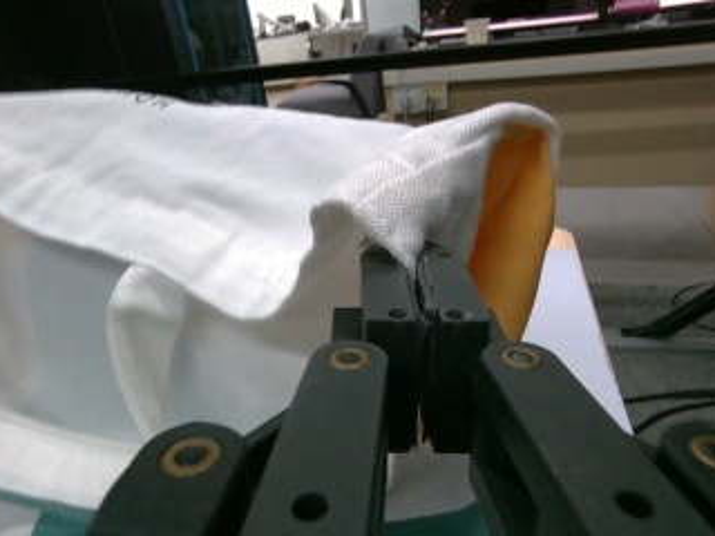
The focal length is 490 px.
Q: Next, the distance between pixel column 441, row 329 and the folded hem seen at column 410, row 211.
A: Estimated: 0.050 m.
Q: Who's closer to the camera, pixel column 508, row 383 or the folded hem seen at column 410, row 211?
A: That's pixel column 508, row 383.
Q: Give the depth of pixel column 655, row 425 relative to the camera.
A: Depth: 1.096 m.
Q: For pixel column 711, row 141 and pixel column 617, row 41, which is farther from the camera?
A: Farther: pixel column 711, row 141
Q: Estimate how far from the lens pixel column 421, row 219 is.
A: It's 0.126 m away.
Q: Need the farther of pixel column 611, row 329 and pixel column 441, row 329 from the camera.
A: Pixel column 611, row 329 is further.
